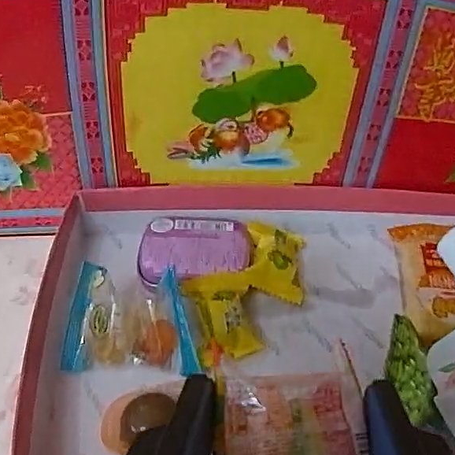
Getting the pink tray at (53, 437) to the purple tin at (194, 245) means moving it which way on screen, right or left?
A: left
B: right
B

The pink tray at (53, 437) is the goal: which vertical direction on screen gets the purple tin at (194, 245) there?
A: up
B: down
B

